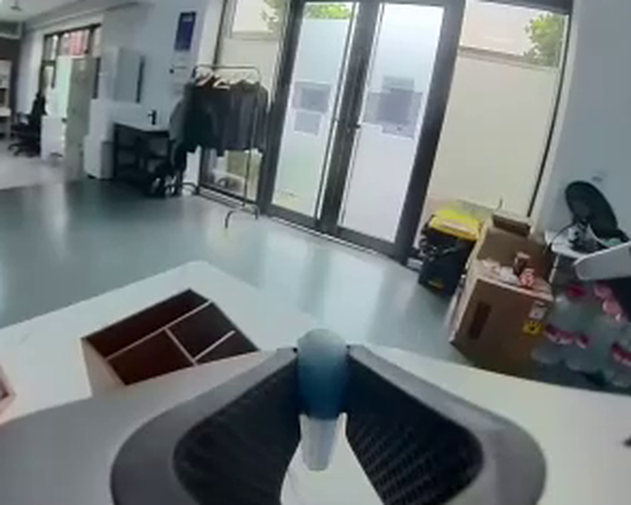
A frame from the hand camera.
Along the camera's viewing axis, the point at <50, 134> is 4.20 m out.
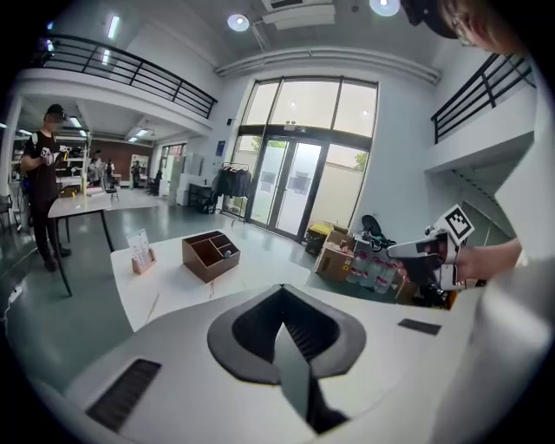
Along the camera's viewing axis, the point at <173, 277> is 0.39 m out.
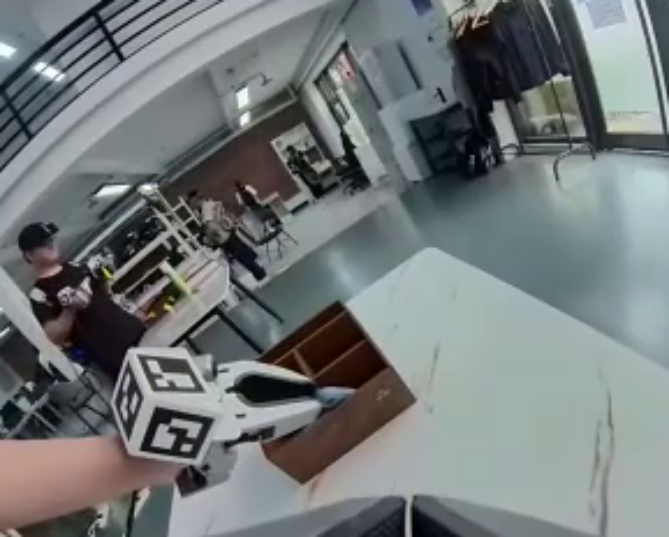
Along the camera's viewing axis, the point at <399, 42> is 3.78 m out.
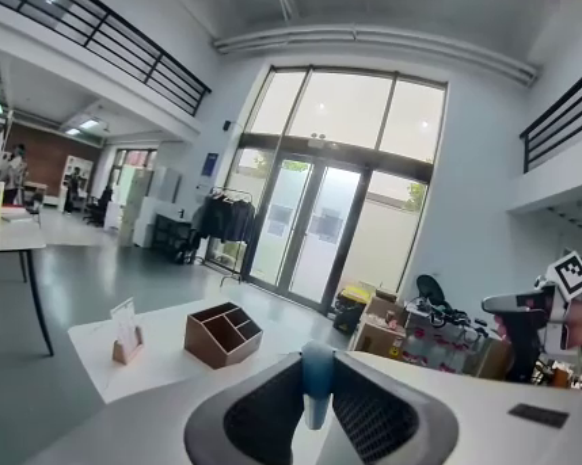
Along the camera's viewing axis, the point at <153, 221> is 3.75 m out.
